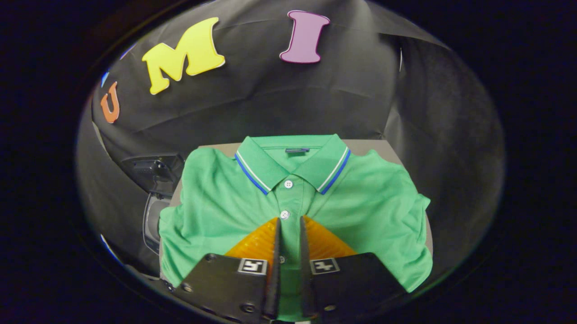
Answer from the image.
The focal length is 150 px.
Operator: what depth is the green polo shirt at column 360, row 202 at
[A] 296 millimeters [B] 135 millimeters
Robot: [B] 135 millimeters
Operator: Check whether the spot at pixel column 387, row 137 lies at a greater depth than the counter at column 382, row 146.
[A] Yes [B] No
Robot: [A] Yes
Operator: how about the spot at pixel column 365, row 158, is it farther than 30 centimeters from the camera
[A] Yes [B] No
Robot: [B] No
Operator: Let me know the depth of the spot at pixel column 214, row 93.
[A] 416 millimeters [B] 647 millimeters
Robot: [A] 416 millimeters
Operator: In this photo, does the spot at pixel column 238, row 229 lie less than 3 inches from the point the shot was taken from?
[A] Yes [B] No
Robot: [B] No
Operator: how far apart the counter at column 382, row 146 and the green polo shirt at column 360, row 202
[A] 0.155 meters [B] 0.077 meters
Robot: [A] 0.155 meters
